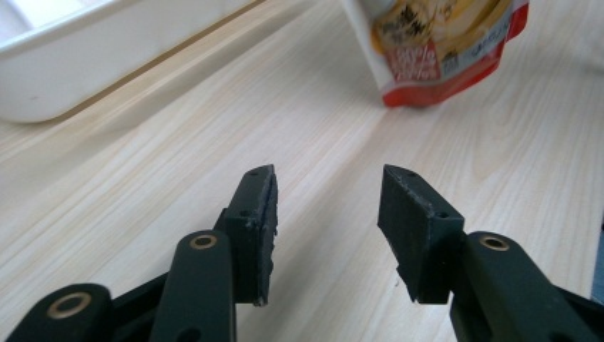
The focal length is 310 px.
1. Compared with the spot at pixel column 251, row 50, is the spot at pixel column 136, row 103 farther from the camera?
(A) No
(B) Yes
(A) No
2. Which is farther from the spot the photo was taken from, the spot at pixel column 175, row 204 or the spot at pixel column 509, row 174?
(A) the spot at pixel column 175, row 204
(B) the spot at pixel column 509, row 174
(B) the spot at pixel column 509, row 174
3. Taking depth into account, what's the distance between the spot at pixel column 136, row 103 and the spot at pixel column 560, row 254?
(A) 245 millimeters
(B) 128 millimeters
(A) 245 millimeters
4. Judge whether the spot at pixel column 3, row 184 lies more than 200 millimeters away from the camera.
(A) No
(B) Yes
(A) No
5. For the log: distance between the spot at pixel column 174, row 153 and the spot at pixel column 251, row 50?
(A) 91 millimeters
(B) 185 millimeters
(A) 91 millimeters
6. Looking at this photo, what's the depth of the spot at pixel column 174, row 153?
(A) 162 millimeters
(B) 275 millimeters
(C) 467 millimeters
(A) 162 millimeters
